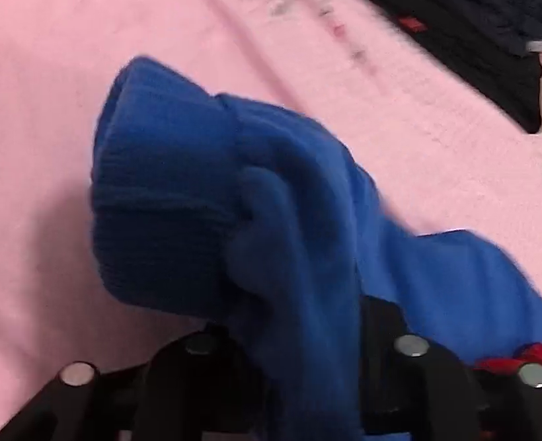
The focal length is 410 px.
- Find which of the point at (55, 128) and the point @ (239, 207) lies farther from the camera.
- My answer is the point at (55, 128).
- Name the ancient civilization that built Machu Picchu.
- The Inca.
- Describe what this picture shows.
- A black gripper with round silvery dots on its fingers is holding a piece of blue fabric with a ribbed band above a pink cloth surface.
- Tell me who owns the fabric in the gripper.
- The photo can't tell me that.
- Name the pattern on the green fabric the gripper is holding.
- The fabric is blue, not green, and looks plain.
